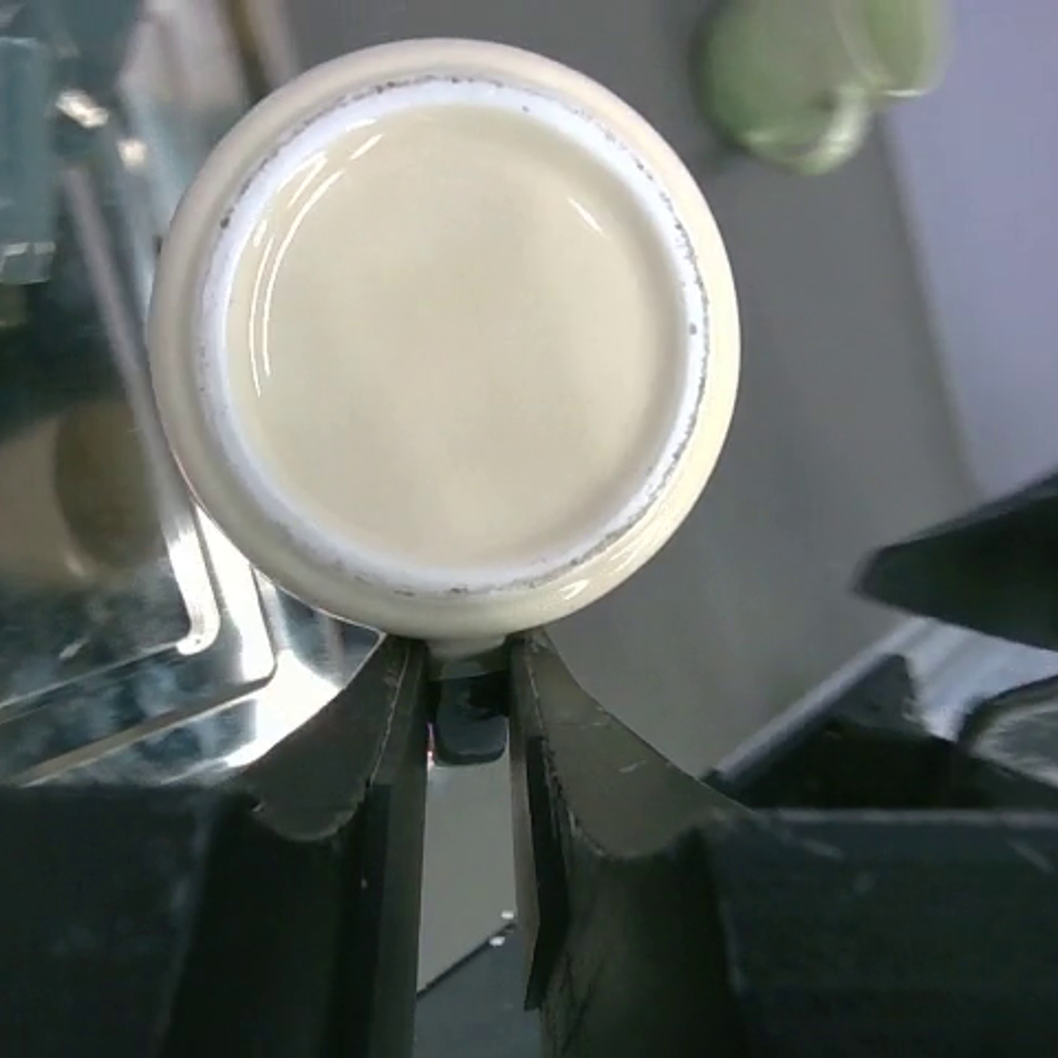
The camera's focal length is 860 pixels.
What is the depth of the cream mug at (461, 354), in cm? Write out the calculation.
Physical size ≈ 8.0 cm
Edges: (235, 128), (657, 550)
Apparent size = √((657 − 235)² + (550 − 128)²) = 597 px
Depth = focal length × physical size / apparent size = 860 × 8.0 / 597 = 11.5 cm
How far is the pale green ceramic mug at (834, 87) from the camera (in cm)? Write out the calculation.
Physical size ≈ 11.1 cm
Edges: (704, 87), (931, 87)
Apparent size = 931 − 704 = 227 px
Depth = focal length × physical size / apparent size = 860 × 11.1 / 227 = 42.1 cm
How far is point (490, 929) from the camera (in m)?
0.364
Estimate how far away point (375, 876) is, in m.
0.064
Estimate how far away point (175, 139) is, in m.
0.306
